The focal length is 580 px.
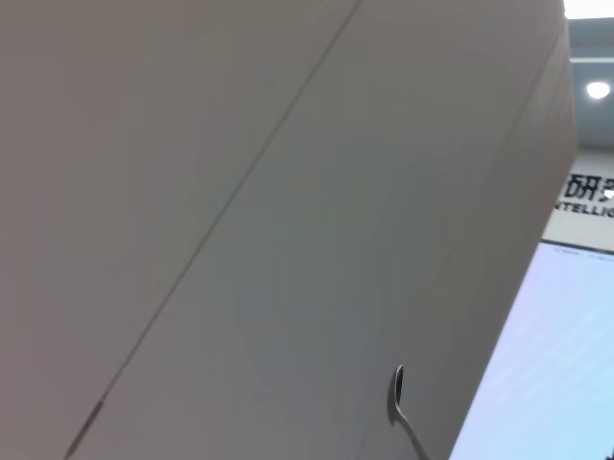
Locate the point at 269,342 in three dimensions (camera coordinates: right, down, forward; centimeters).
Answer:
(-3.0, 10.6, 56.3)

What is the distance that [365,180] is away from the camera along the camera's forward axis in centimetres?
64.0

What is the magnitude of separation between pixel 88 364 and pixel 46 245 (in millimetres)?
96

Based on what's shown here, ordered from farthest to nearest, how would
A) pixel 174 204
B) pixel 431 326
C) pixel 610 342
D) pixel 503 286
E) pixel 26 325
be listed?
pixel 610 342, pixel 503 286, pixel 431 326, pixel 174 204, pixel 26 325

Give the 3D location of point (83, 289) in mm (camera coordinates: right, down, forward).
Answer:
(-149, 40, 405)

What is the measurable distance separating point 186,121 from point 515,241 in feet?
2.512

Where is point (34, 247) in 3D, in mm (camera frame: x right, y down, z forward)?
(-169, 10, 374)

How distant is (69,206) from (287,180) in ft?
0.688

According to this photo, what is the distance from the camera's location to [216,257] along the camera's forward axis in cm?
48.3

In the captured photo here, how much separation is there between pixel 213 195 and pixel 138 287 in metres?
0.095

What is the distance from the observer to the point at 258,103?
498 millimetres

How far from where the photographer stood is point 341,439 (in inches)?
27.39

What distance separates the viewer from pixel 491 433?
2.430 m

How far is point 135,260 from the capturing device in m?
0.432

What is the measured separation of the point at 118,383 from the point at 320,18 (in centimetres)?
36.1

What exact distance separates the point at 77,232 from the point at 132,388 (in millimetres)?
135

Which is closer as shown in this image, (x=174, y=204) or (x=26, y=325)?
(x=26, y=325)

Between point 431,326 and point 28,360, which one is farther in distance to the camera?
point 431,326

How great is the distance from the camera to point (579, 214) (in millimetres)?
2563

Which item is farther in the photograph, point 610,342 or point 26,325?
point 610,342

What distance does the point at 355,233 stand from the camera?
644 millimetres

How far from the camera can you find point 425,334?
0.826m

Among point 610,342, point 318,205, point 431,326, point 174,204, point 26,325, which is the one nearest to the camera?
point 26,325
